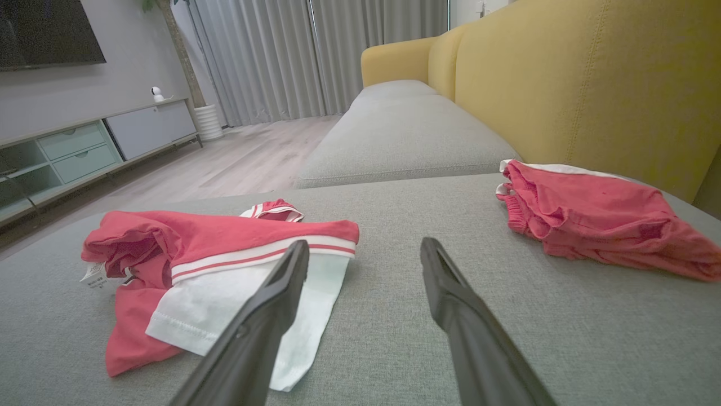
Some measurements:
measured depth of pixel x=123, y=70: 232.3 cm
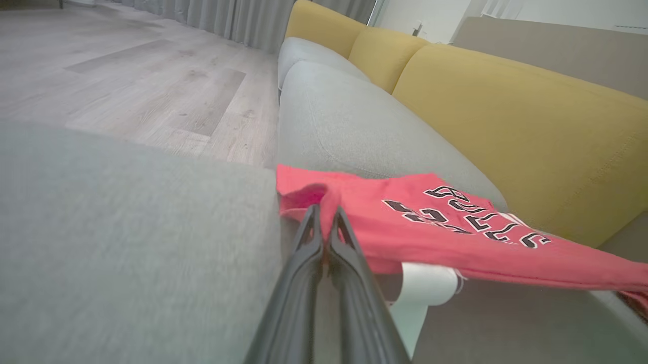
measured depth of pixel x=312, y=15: 226.1 cm
